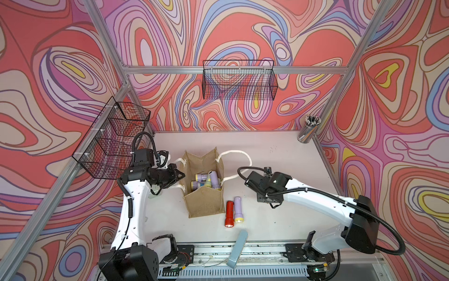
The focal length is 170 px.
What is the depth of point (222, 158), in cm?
79.5
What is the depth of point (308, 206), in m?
0.505
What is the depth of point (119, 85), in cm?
90.7
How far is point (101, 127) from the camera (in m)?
0.721
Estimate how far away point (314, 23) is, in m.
0.776
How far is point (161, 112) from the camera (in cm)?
113.3
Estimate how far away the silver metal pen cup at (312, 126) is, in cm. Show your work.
Edges: (310, 137), (313, 115)
Physical span: about 13.8 cm
Span in pixels = sqrt((313 - 310)^2 + (137 - 115)^2) = 22 px
Distance = focal length * physical span / span in pixels = 170 * 13.8 / 22 = 106.6 cm
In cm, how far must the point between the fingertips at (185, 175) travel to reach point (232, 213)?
30.5
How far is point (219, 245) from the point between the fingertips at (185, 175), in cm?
35.9
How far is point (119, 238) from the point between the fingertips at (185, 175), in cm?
37.6
